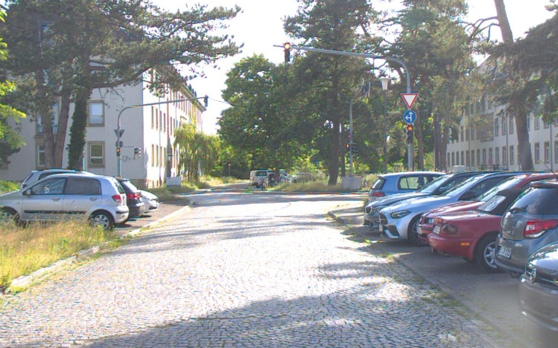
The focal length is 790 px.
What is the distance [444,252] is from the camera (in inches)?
496

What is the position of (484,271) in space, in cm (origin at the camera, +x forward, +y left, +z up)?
(1229, -321, -145)

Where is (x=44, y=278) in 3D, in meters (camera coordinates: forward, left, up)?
(12.70, 3.73, -1.59)

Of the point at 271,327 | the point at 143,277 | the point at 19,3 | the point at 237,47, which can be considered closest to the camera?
the point at 271,327

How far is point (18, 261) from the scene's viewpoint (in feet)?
43.0

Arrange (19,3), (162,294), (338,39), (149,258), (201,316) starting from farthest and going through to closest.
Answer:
1. (338,39)
2. (19,3)
3. (149,258)
4. (162,294)
5. (201,316)

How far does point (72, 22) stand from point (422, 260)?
93.3 ft

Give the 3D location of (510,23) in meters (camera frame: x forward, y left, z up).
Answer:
(40.10, -11.83, 7.34)

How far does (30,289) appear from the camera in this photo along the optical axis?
1138 centimetres

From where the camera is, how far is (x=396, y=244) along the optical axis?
56.4 feet

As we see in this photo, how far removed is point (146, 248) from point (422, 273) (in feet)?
22.7

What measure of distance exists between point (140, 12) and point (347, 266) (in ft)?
95.2

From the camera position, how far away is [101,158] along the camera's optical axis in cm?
7011

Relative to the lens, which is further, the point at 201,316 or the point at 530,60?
the point at 530,60

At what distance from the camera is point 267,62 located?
6706 centimetres

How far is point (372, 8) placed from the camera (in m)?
61.5

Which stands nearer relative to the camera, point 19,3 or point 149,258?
point 149,258

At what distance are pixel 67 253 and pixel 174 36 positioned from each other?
27891mm

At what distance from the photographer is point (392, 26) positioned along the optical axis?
5972cm

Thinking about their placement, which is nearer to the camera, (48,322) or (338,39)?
(48,322)

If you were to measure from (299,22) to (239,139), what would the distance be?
53.3 ft

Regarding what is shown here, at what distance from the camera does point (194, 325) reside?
8.10 m

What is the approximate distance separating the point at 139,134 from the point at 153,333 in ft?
208
